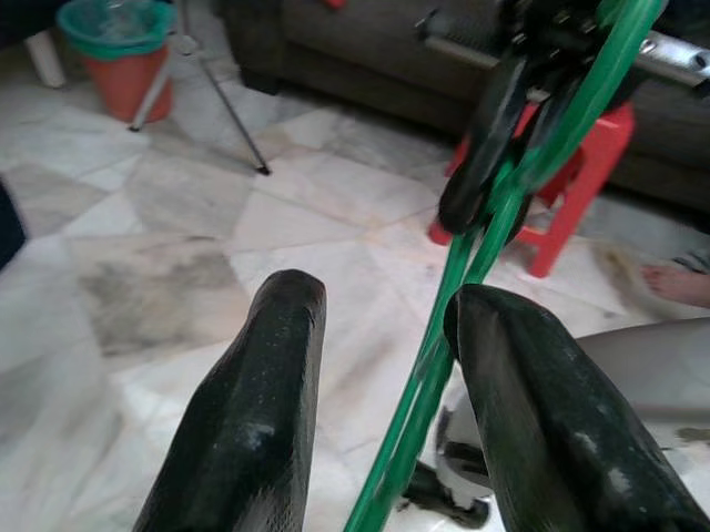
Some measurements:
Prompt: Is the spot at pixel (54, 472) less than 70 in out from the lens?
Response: Yes

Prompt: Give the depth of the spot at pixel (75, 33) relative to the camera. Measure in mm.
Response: 1028 mm

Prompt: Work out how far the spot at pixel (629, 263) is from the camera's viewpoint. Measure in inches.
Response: 47.8 in

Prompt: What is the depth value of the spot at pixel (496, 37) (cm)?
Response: 18.0 cm

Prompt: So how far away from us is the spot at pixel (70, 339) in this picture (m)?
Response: 0.851 m

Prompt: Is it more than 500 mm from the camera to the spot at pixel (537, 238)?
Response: Yes

